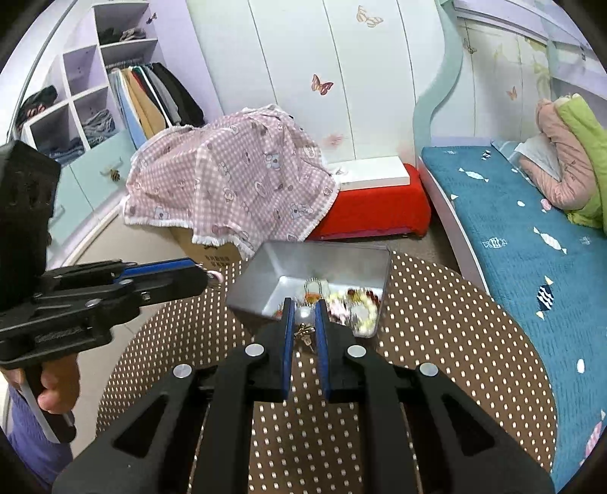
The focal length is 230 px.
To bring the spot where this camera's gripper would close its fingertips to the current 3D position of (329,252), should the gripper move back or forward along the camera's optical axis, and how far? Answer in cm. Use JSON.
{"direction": "forward", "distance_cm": 11.6}

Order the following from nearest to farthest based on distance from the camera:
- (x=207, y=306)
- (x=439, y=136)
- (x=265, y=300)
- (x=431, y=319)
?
(x=431, y=319)
(x=265, y=300)
(x=207, y=306)
(x=439, y=136)

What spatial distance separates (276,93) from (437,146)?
3.278 feet

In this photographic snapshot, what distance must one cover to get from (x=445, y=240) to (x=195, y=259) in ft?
4.527

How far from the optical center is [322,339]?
0.090 metres

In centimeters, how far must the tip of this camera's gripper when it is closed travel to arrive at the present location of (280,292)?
16.8

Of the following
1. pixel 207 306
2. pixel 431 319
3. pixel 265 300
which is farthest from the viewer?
pixel 207 306

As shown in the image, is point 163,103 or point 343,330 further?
point 163,103

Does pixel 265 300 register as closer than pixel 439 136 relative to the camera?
Yes

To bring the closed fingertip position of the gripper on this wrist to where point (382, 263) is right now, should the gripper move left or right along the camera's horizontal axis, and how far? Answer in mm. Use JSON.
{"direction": "right", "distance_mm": 79}

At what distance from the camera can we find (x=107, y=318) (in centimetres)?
7.1

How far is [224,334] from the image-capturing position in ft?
0.866

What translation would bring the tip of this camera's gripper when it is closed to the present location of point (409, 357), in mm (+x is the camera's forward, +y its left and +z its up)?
(60, -101, -68)

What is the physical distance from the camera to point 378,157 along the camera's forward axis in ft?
4.269

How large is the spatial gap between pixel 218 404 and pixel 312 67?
4.611ft

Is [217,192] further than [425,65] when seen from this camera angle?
No

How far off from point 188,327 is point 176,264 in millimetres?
194

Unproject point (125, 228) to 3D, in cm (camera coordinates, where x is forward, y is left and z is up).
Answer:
(75.7, 73.0, 7.7)

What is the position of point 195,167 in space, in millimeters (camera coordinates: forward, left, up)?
(676, 350, 261)

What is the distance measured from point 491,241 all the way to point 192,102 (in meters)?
1.550

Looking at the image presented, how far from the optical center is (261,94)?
114.3 centimetres

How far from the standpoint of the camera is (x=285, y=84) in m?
1.093

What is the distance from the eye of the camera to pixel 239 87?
1120 mm

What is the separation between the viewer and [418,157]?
3.929 ft

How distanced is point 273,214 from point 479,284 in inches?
33.54

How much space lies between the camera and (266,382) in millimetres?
67

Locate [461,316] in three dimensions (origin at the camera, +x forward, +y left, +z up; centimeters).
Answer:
(20.0, -16.8, -7.3)
